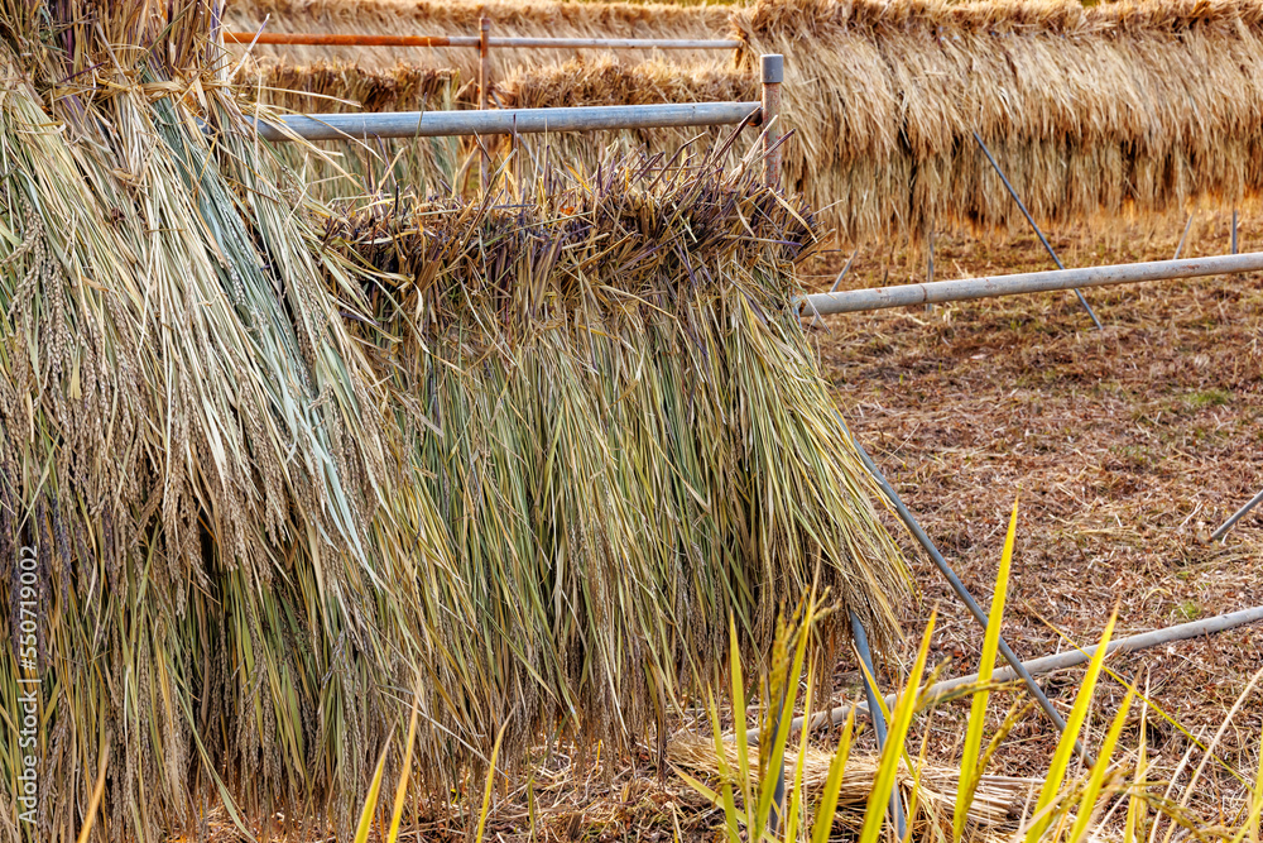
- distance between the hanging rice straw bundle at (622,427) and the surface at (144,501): 0.7 m.
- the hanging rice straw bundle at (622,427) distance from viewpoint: 2.2 m.
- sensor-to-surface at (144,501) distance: 1.9 m.
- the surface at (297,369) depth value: 2.0 m.
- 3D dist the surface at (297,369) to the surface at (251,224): 0.2 m.
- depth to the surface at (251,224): 2.0 m.
